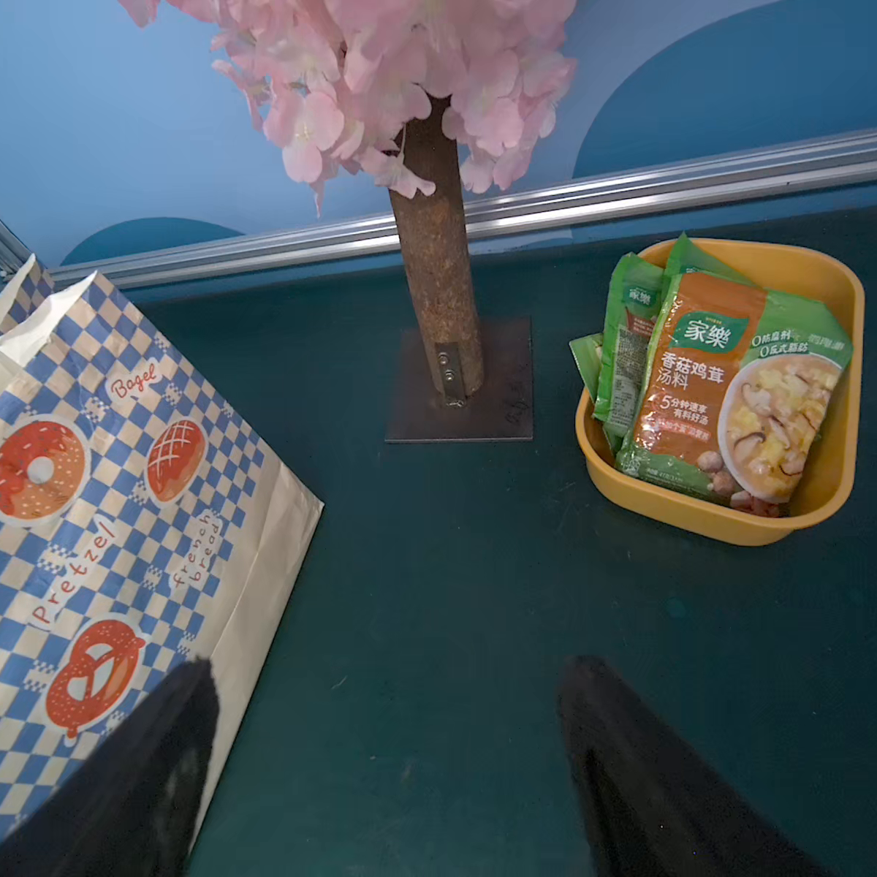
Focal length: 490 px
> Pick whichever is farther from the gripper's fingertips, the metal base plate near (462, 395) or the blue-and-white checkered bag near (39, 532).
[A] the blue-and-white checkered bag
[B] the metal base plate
[B]
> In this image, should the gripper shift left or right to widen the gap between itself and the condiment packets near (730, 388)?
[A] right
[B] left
[B]
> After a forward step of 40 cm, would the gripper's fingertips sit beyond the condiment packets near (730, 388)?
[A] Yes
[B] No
[A]
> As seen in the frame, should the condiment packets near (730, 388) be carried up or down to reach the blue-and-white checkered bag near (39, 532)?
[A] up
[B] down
[B]
